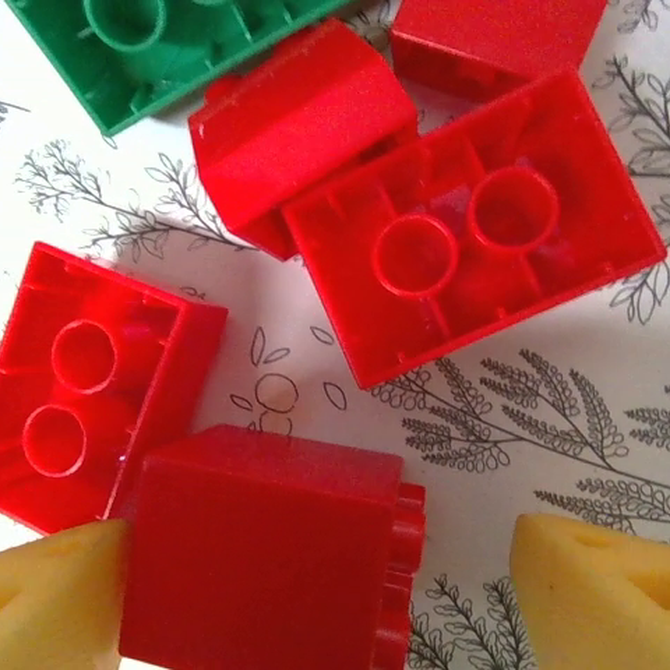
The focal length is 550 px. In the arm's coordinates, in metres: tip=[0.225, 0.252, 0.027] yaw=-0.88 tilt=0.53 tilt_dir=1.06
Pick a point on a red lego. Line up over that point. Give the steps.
Red lego: pixel (102, 359)
Where the gripper would land: (326, 542)
Error right in the image ≈ -0.041 m
Error up in the image ≈ 0.032 m
Image right, in the arm's axes = (cos(yaw), sin(yaw)) = (cos(-0.88), sin(-0.88)) = (0.637, -0.771)
Image up, in the arm's axes = (-sin(yaw), cos(yaw)) = (0.771, 0.637)
Move = error right × image right + error up × image up = -0.041 × (0.637, -0.771) + 0.032 × (0.771, 0.637) = (-0.001, 0.052) m
Target = tip + move = (0.225, 0.252) + (-0.001, 0.052) = (0.224, 0.304) m
Distance to move = √((-0.001)² + 0.052²) = 0.052 m
Lined up to begin with (within 0.02 m)? 0.052 ≥ 0.02, so no
